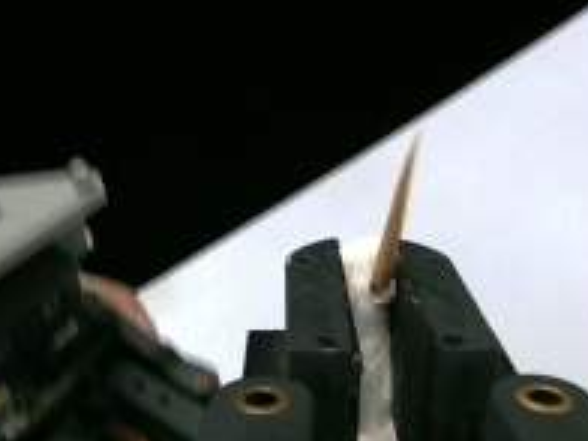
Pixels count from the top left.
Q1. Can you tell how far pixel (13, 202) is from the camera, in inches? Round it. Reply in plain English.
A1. The camera sees pixel (13, 202) at a depth of 7 inches.

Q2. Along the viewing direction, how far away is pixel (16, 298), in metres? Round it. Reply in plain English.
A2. Looking through the camera, pixel (16, 298) is about 0.18 metres away.

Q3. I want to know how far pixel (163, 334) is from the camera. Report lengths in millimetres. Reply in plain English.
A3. From where the picture was taken, pixel (163, 334) is about 433 millimetres away.

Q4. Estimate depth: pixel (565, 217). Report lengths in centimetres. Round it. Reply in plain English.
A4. Pixel (565, 217) is at a depth of 33 centimetres.

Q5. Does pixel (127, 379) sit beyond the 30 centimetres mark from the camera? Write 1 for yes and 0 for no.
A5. 0

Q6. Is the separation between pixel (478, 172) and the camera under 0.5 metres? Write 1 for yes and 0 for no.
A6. 1

